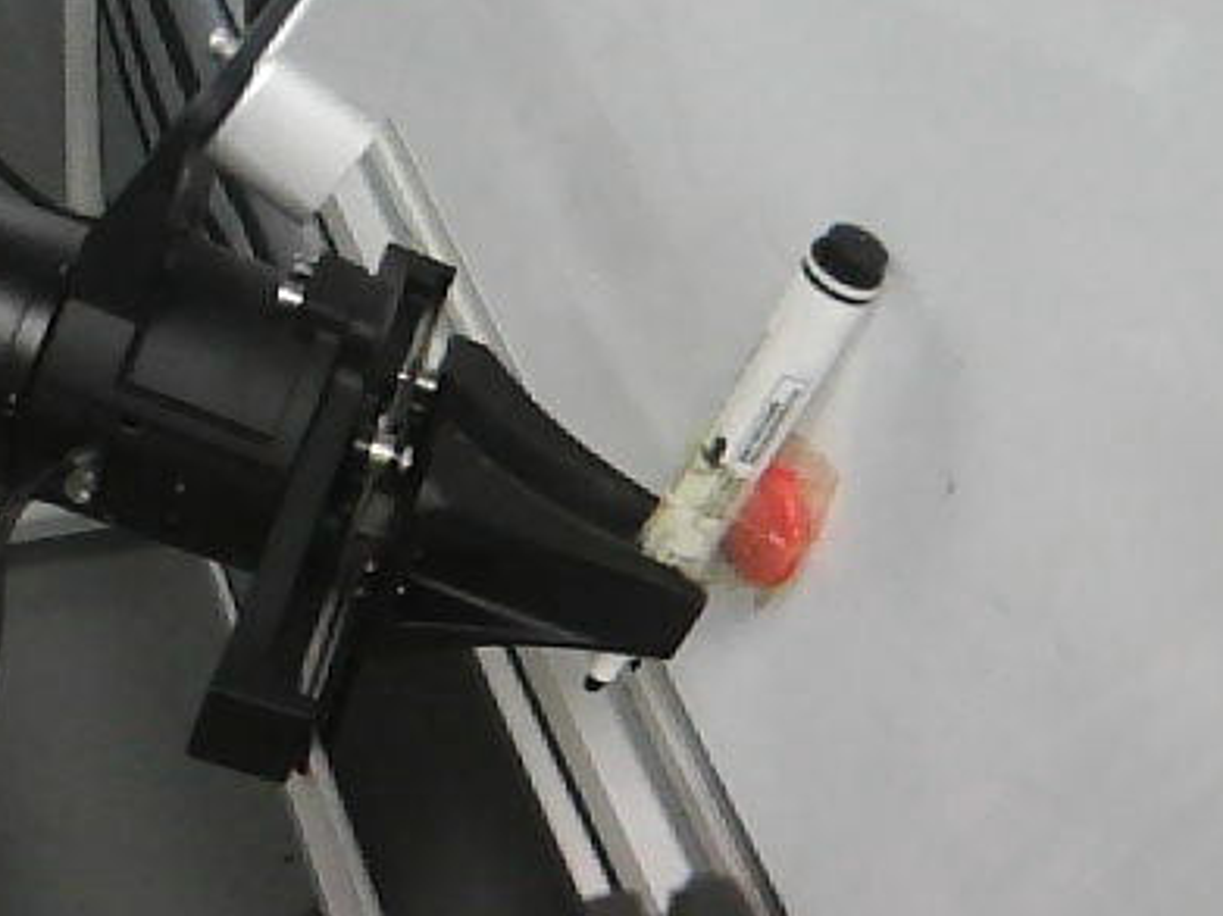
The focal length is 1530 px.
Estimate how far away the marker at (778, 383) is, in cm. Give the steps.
Real span ≈ 8.1 cm
Edge pixels: (671, 564), (868, 234)
Span in the image = sqrt((868 - 671)^2 + (564 - 234)^2) = 384 px
Distance = focal length * real span / span in the image = 1530 * 8.1 / 384 = 32.3 cm
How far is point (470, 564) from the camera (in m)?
0.310
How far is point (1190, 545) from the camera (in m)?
0.232
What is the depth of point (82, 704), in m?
1.280
